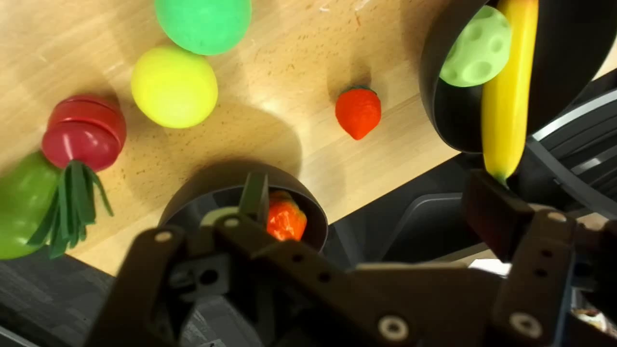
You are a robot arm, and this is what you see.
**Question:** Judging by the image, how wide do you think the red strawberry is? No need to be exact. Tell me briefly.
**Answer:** About 4 cm across.

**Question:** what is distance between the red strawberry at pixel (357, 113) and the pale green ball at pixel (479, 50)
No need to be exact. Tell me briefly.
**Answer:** About 11 cm apart.

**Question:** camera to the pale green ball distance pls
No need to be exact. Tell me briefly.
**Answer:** About 27 cm from the camera.

